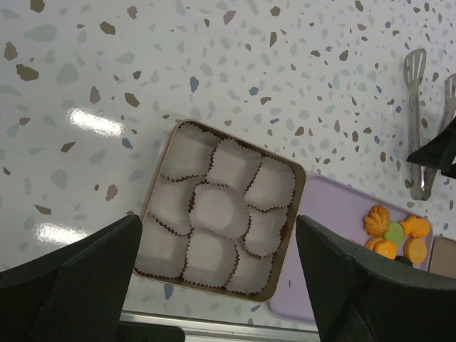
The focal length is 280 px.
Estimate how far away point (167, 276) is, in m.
0.332
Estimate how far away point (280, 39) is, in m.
0.427
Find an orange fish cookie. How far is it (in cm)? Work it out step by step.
Position in the image: (417, 227)
Endpoints: (415, 216), (415, 237)
Apparent size = 237 - 216 = 21 px
Real size ~ 3.9 cm
Depth = focal length * real size / apparent size = 280 * 3.9 / 21 = 52.0 cm
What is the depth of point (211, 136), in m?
0.357
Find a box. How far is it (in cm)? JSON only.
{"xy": [263, 296], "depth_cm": 35.7}
